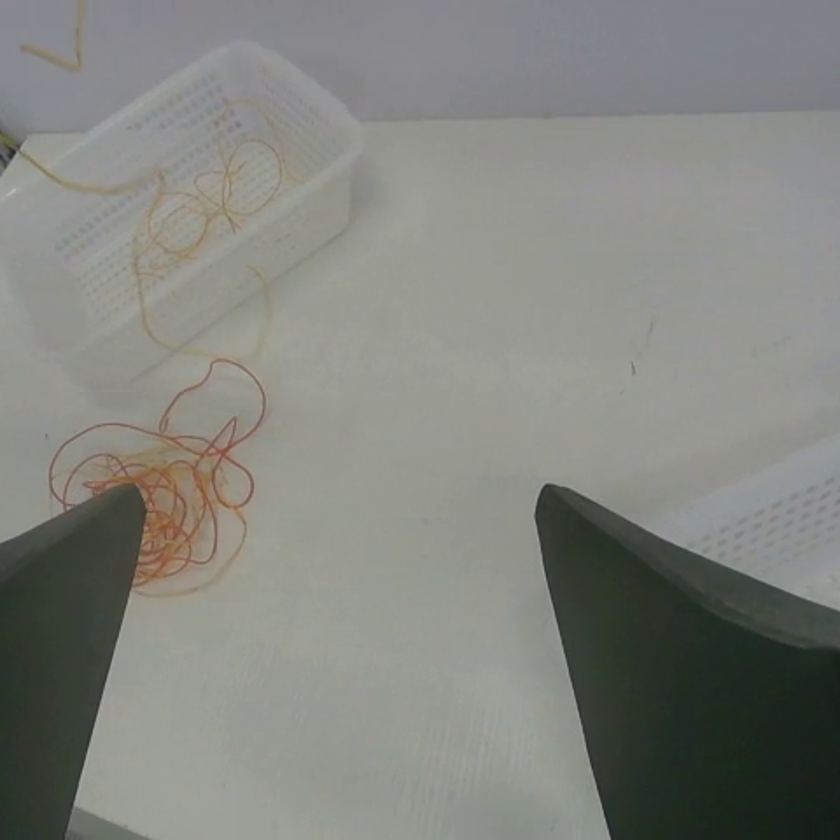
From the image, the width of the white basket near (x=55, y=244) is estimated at 348 mm.
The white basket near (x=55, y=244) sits 735 mm from the camera.
